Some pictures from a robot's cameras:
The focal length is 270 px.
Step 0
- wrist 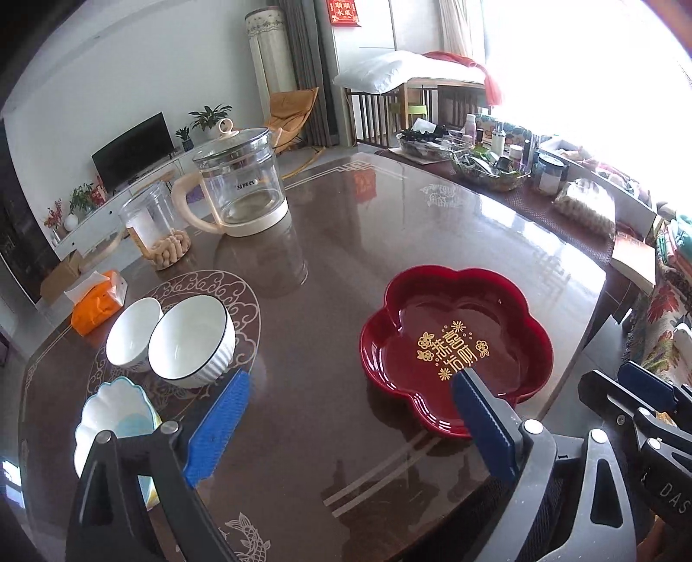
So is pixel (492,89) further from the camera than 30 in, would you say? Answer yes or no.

yes

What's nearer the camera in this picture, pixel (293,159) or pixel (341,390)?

pixel (341,390)

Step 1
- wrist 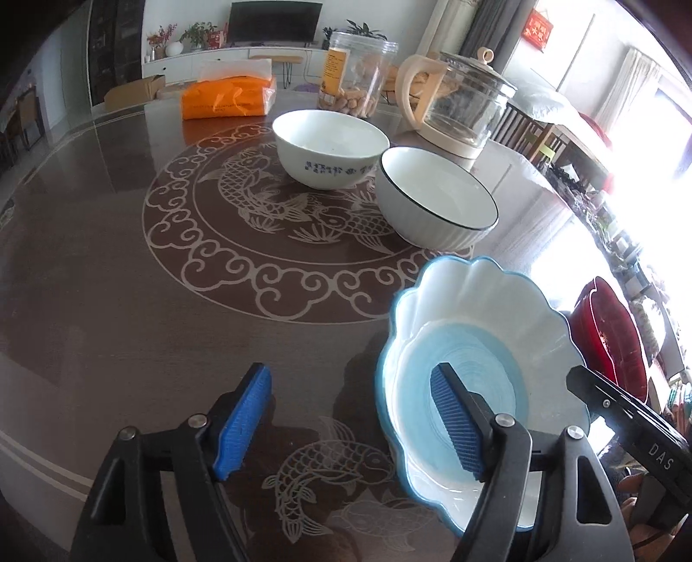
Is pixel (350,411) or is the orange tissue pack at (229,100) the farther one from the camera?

the orange tissue pack at (229,100)

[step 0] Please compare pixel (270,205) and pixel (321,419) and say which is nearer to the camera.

pixel (321,419)

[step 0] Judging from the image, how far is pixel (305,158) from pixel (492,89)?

75.5 in

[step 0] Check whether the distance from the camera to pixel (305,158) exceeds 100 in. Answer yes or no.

no

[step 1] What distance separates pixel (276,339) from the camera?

6.3 in

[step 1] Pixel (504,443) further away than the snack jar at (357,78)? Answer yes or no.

no

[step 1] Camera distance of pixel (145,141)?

9.8 in

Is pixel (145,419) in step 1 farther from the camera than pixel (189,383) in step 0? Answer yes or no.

no

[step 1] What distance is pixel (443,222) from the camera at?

6.7 in

